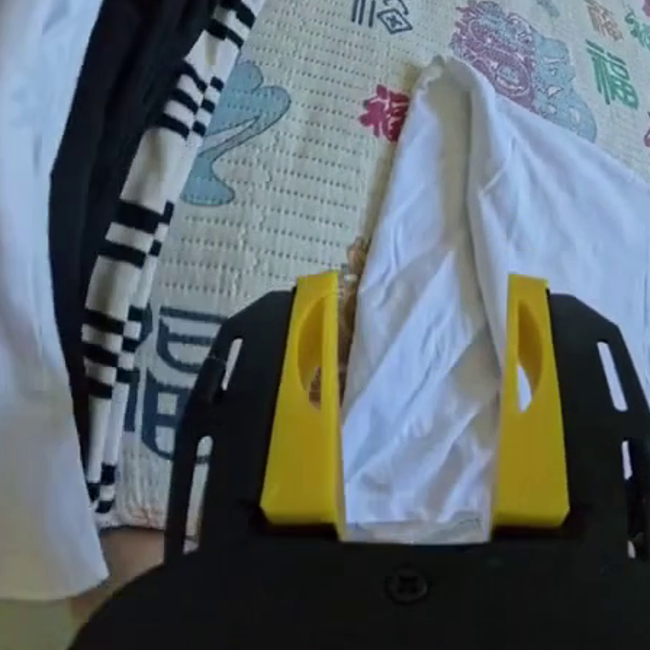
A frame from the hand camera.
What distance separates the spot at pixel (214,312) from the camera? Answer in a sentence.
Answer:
The estimated depth of the spot at pixel (214,312) from the camera is 261 millimetres.
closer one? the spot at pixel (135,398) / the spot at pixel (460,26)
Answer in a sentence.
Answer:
Of the spot at pixel (135,398) and the spot at pixel (460,26), the lower depth value goes to the spot at pixel (135,398).
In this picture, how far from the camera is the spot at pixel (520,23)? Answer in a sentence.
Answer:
The spot at pixel (520,23) sits 367 millimetres from the camera.
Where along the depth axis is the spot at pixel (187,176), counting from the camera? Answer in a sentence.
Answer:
The spot at pixel (187,176) sits 268 millimetres from the camera.
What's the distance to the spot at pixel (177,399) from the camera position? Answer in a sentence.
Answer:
The spot at pixel (177,399) appears at a camera distance of 250 millimetres.
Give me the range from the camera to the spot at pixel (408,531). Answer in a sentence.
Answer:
The camera depth at the spot at pixel (408,531) is 282 millimetres.
